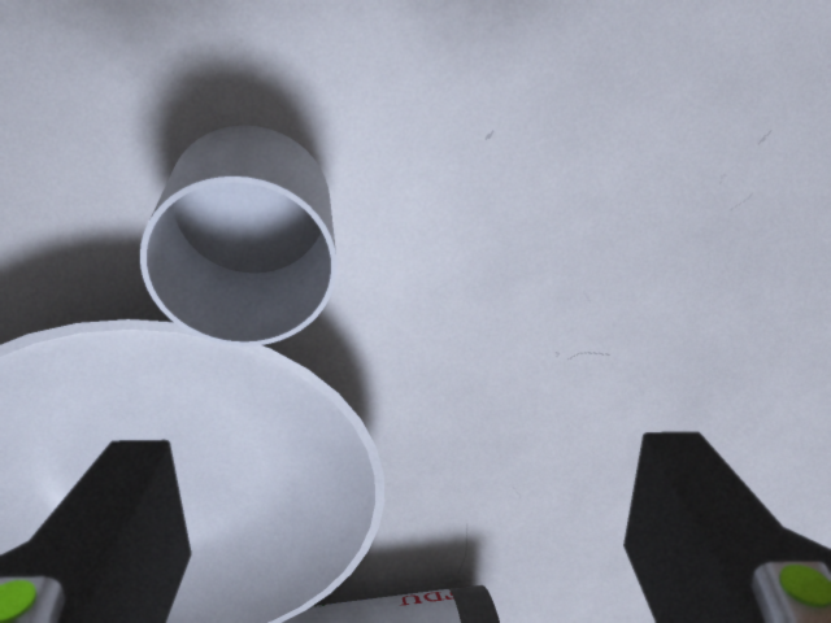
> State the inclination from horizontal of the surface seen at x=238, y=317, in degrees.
90
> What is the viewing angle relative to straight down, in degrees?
33
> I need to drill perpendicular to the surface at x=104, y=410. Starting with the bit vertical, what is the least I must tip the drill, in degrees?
0
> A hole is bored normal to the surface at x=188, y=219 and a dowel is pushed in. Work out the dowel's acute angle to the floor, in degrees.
90
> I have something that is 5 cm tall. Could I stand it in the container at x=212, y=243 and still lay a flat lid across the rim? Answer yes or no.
no
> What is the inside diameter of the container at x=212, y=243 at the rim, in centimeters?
4
